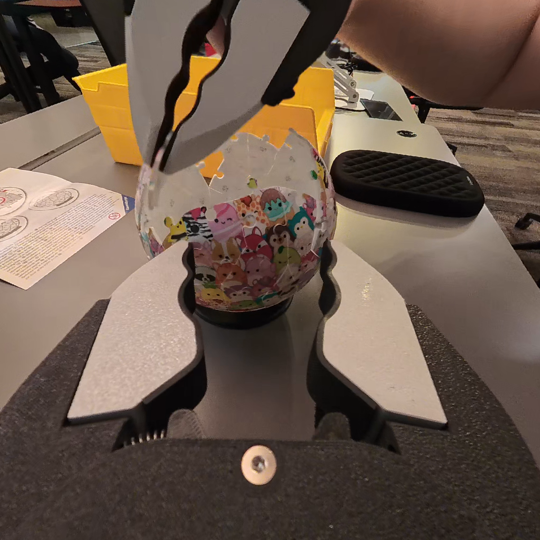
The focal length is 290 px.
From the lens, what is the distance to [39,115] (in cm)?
51.2

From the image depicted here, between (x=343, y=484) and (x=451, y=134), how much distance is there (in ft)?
10.643

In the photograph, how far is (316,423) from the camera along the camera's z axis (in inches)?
6.81

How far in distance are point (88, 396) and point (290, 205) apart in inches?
4.48

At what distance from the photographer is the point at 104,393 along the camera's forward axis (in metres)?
0.064

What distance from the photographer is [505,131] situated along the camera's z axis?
8.921ft

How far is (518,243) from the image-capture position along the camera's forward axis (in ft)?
4.887

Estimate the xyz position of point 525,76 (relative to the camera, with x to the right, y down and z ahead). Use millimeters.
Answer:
(219, -167, 251)

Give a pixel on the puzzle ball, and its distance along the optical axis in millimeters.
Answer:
[253,233], 142 millimeters

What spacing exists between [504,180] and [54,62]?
357.4 cm

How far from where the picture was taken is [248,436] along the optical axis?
16.6cm

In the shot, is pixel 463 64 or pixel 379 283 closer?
pixel 379 283

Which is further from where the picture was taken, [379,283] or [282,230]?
[282,230]

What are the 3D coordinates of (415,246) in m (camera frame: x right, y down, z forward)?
(0.147, -0.024, 0.299)

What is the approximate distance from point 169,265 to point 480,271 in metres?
0.290

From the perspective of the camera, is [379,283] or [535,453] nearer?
[379,283]

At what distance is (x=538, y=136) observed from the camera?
2.657 m

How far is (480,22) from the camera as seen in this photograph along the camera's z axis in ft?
0.738

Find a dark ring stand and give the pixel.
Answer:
(242,314)

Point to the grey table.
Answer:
[441, 290]
